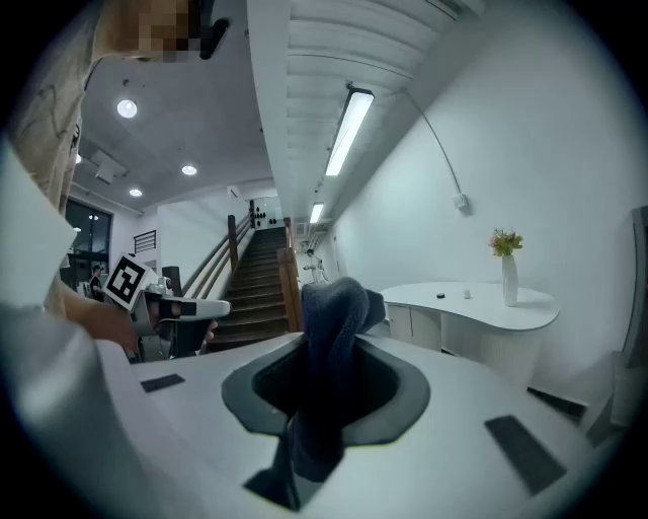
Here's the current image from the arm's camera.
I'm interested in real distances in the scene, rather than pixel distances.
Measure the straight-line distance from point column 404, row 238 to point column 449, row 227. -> roughly 1.9ft
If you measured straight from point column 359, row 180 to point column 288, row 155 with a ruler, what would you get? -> roughly 4.1ft
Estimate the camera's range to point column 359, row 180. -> roughly 7.8ft
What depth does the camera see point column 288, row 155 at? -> roughly 5.4ft
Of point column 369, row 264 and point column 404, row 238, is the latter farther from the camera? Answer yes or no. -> no
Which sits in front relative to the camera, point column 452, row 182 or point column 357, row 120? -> point column 452, row 182
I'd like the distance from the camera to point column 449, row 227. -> roughly 3.3ft
